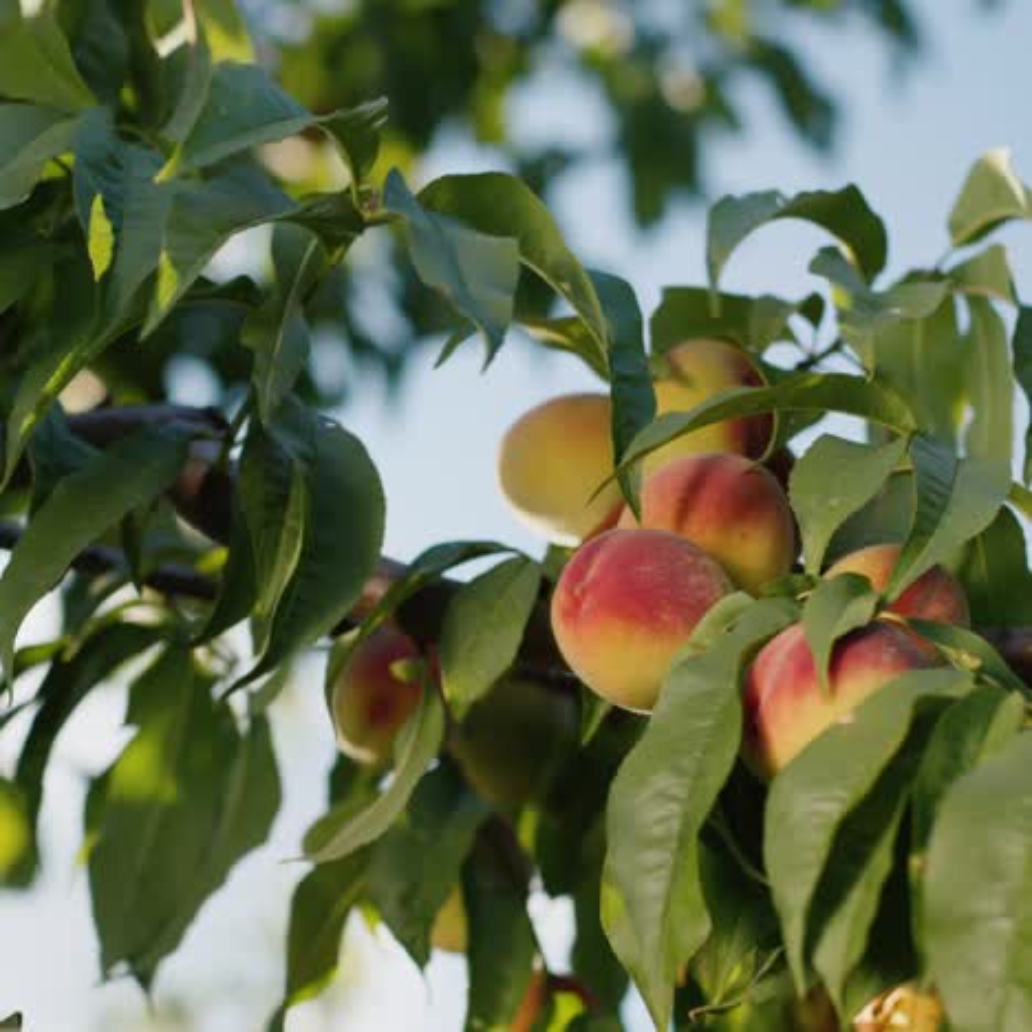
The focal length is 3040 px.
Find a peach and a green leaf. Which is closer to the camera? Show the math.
Peach: at (801, 693), depth ≈ 88.8 cm
Green leaf: at (175, 814), depth ≈ 127.5 cm
Compare the depths: 88.8 < 127.5
Closer: peach
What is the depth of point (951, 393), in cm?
120.9
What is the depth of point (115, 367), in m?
1.286
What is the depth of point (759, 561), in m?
1.043
